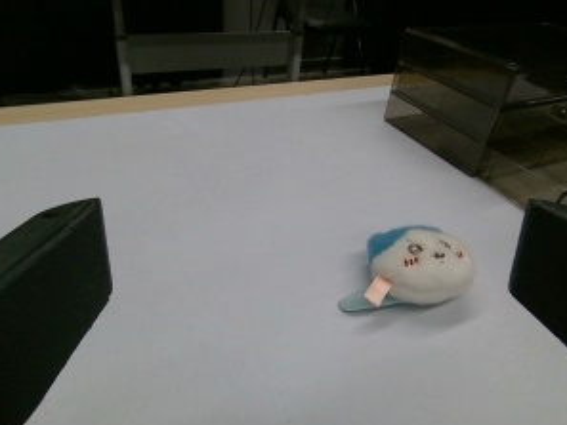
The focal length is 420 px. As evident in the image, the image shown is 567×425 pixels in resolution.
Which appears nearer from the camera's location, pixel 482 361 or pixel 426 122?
pixel 482 361

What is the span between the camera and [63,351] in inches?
2.85

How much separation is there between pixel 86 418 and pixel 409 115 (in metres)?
0.399

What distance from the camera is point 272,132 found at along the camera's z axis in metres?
0.434

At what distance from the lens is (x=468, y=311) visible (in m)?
0.258

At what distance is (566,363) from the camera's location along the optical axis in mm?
233

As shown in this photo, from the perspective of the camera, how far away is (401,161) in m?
0.409

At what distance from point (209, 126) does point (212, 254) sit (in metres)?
0.196

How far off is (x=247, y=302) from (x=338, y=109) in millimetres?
323

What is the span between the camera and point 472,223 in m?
0.335

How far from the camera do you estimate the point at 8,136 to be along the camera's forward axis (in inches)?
14.84

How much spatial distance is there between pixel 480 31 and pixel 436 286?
0.336 m

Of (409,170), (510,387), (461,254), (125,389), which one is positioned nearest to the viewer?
(125,389)

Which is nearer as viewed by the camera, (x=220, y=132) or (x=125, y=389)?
(x=125, y=389)

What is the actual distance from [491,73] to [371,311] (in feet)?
0.804

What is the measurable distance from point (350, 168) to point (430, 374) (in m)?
0.212

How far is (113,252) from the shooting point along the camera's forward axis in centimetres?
27.1

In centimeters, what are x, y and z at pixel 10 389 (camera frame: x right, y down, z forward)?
(-4.0, 2.6, 6.0)

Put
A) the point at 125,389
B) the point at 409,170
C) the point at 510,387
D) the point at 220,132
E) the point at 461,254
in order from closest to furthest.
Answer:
1. the point at 125,389
2. the point at 510,387
3. the point at 461,254
4. the point at 409,170
5. the point at 220,132

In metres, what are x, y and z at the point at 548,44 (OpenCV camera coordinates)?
(0.283, -0.179, 0.437)

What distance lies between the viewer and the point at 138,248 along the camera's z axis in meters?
0.276

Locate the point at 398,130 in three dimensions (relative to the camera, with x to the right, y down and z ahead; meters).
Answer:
(0.129, -0.093, 0.467)

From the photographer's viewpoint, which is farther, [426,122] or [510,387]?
[426,122]
